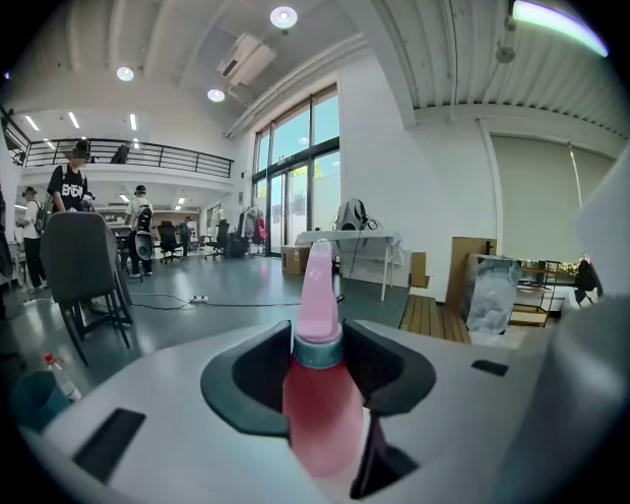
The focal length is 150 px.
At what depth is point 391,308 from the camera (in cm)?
140.2

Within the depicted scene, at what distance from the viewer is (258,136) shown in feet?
15.399

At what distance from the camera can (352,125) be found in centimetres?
232.3

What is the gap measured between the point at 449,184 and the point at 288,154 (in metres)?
3.926

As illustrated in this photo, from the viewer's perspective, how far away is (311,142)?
10.674 ft

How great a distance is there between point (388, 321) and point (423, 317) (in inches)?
21.17

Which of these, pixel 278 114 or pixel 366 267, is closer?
pixel 366 267

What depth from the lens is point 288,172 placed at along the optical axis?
388.1 cm

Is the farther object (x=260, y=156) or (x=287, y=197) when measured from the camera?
(x=260, y=156)

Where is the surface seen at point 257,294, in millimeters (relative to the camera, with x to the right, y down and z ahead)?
(-697, 515, 1771)

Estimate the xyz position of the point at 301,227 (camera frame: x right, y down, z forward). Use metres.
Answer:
(-0.342, -0.619, 3.752)

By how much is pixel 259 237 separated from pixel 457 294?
14.455 feet

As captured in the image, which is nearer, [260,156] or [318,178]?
[318,178]

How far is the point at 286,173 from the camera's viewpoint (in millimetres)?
3903

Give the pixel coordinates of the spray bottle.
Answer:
[321,396]

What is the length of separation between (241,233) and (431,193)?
14.918ft

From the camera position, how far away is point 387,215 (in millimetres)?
2187

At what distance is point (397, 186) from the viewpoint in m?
2.034
